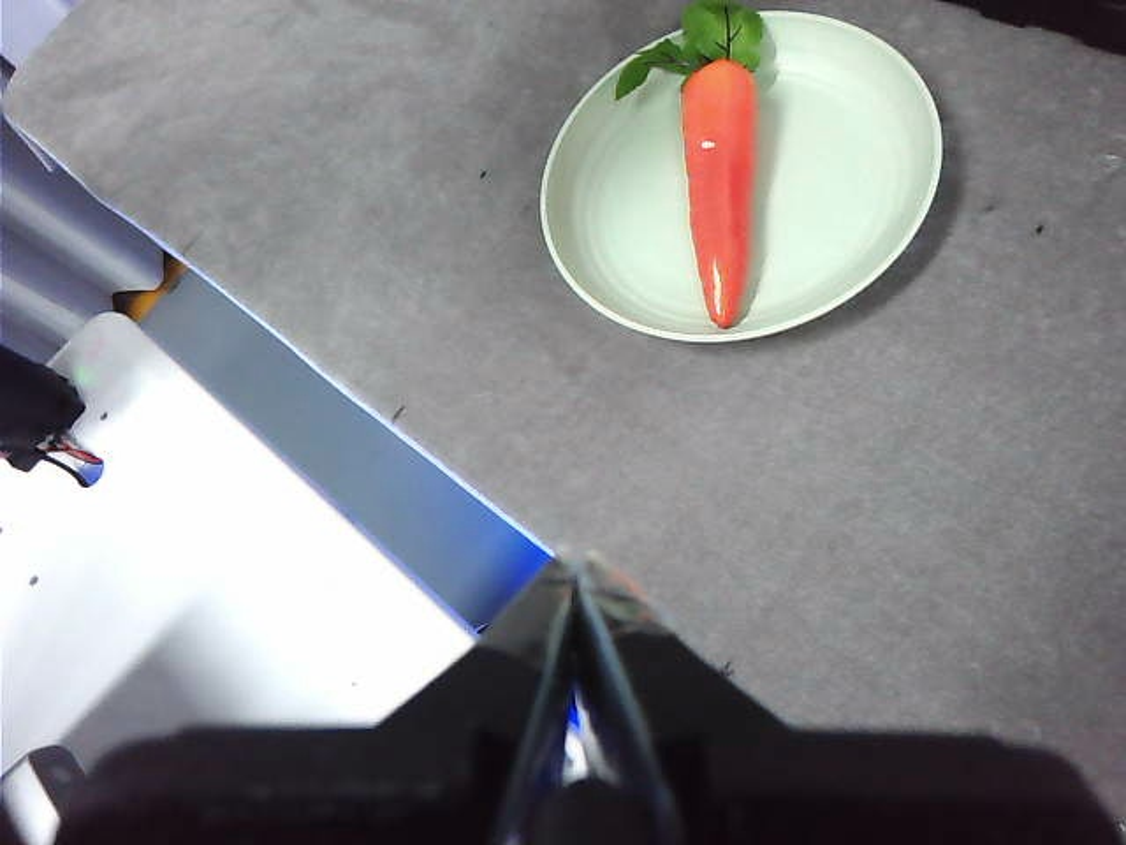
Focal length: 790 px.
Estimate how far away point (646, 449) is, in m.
0.382
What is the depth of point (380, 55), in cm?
54.5
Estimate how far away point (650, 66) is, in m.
0.437
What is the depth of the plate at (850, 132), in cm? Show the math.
Actual size ~ 19.5 cm
Edges: (547, 244), (937, 118)
Size in the image = sqrt((937 - 547)**2 + (244 - 118)**2) = 410 px
Distance from the camera = focal length * actual size / size in the image = 790 * 19.5 / 410 = 37.6 cm
